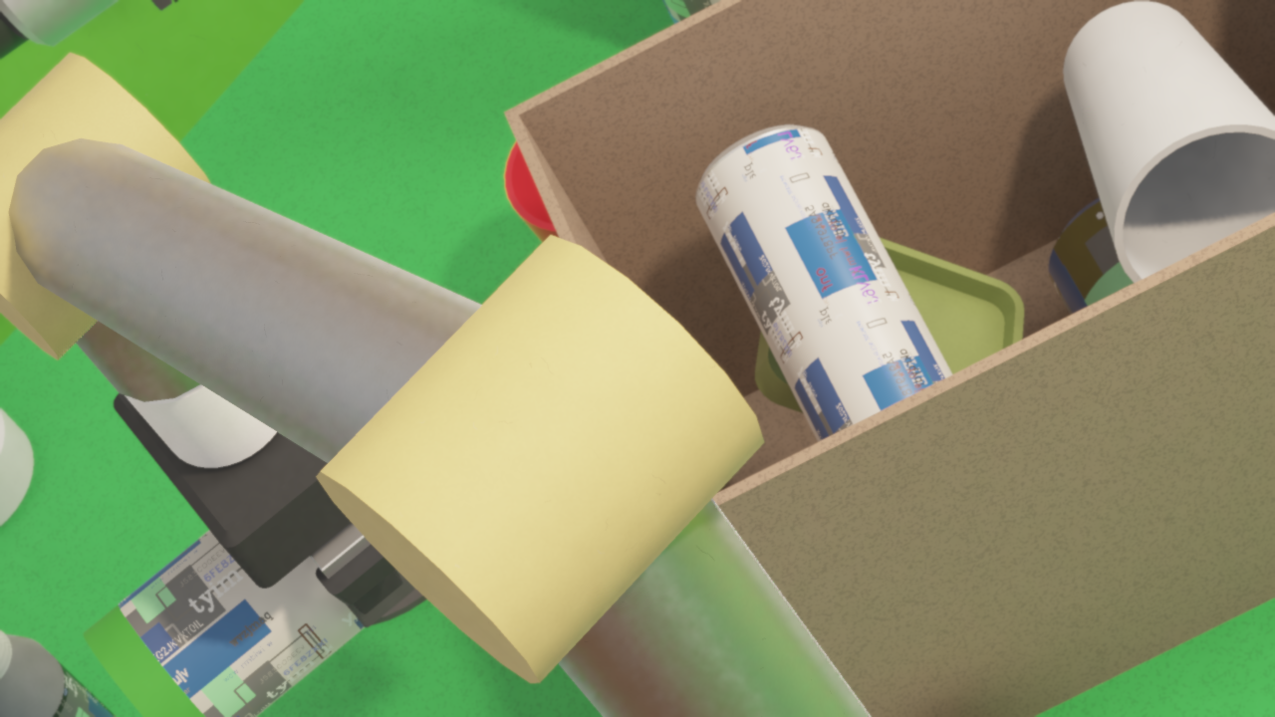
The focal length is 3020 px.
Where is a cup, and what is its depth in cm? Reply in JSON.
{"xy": [1153, 111], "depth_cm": 105.3}
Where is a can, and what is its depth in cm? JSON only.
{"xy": [817, 278], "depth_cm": 106.6}
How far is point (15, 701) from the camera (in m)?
1.211
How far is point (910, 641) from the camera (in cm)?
108.6
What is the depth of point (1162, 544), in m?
1.093
